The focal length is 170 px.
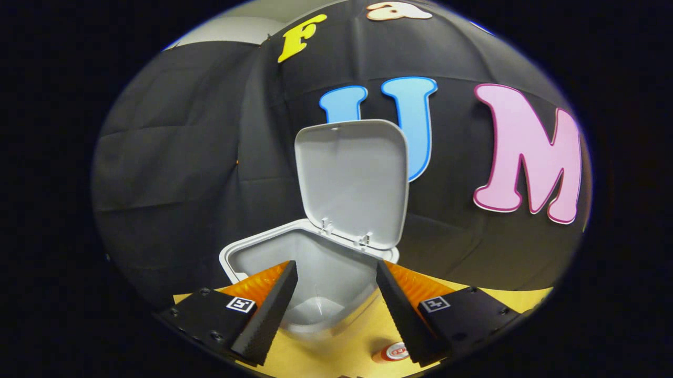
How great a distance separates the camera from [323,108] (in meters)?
0.45

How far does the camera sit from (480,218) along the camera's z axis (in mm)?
286

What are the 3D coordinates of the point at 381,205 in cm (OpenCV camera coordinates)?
(6.1, 1.7, 22.9)

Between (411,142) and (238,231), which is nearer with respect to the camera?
(411,142)

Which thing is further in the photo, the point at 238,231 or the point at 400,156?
the point at 238,231

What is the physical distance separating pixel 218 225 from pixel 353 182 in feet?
2.04

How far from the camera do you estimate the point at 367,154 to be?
0.21 m

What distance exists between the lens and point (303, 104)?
49.1 cm

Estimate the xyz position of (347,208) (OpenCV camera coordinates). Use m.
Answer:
(0.016, 0.027, 0.272)

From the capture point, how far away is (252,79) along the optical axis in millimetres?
420

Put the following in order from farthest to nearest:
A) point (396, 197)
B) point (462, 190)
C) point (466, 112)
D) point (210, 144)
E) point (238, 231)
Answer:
1. point (238, 231)
2. point (210, 144)
3. point (462, 190)
4. point (466, 112)
5. point (396, 197)

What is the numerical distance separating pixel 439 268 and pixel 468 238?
152mm

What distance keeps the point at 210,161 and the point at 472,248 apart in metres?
0.87

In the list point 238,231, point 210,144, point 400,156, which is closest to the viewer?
point 400,156

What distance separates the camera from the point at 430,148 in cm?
32.0

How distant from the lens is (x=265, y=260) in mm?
276

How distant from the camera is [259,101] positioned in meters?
0.50

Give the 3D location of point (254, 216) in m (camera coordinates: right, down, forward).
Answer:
(-0.302, 0.093, 0.551)

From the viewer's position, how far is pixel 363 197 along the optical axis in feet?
0.80

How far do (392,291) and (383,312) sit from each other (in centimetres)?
40.7

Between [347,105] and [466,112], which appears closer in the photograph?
[466,112]

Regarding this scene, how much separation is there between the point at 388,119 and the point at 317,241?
1.157 ft

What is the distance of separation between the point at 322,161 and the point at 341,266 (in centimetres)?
22.8
